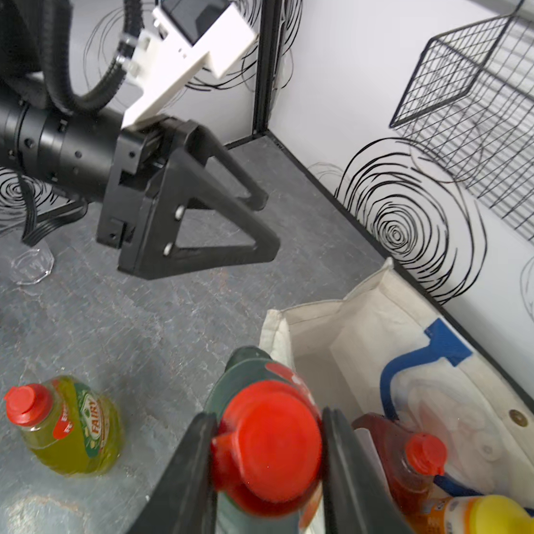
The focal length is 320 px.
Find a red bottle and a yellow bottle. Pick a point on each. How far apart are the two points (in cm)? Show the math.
Red bottle: at (413, 454), depth ≈ 28.3 cm
Yellow bottle: at (65, 418), depth ≈ 29.6 cm
Difference across the image ≈ 31.3 cm
Depth difference = 29.6 - 28.3 = 1.3 cm
Straight-line distance = sqrt(difference across the image^2 + depth difference^2) = sqrt(31.3^2 + 1.3^2) = 31.3 cm
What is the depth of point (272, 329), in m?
0.288
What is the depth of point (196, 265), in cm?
18.5
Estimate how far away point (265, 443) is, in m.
0.077
